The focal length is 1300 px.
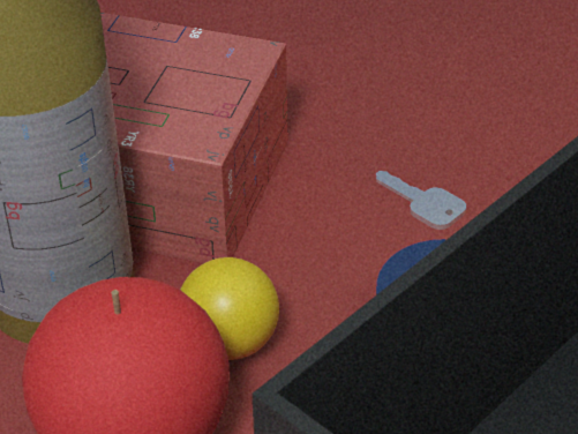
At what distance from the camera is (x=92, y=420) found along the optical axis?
1.512 feet

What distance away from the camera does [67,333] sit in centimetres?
47.1

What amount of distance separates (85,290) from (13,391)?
7.7cm

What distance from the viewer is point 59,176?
1.636ft

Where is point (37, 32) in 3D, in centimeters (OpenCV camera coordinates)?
(-8.9, -6.5, 46.1)

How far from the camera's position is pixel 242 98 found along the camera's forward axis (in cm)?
58.5

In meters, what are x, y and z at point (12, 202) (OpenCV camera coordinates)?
(-0.106, -0.006, 0.504)

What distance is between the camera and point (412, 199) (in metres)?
0.622

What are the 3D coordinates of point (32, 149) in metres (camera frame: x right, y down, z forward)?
(-0.095, -0.025, 0.487)

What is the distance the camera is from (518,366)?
522mm

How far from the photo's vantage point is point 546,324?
0.523 m

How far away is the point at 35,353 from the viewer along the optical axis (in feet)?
1.564

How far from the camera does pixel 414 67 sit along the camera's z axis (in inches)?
27.85
